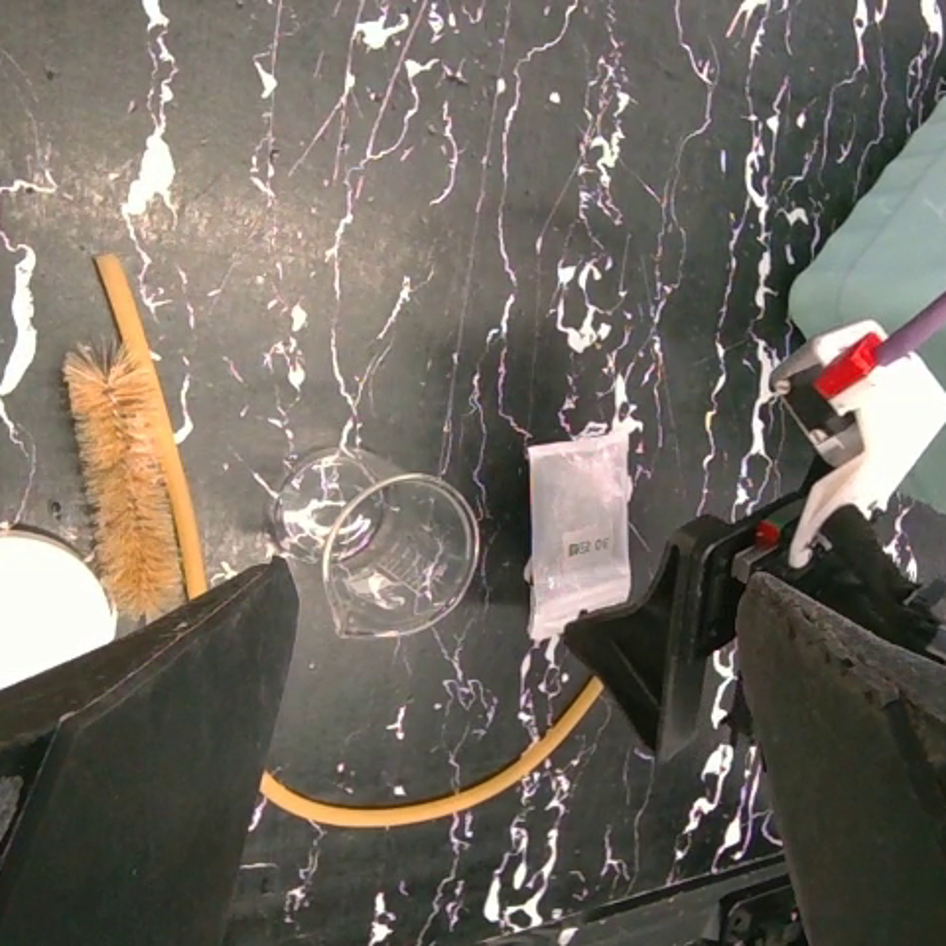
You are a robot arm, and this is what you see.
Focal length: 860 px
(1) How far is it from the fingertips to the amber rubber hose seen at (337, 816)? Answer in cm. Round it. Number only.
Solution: 27
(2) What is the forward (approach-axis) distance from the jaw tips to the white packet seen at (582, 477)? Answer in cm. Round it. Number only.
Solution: 18
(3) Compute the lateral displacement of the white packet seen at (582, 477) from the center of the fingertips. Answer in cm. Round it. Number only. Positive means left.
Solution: -3
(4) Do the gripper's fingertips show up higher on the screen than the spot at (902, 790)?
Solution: yes
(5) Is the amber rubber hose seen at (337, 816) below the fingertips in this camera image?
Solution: yes
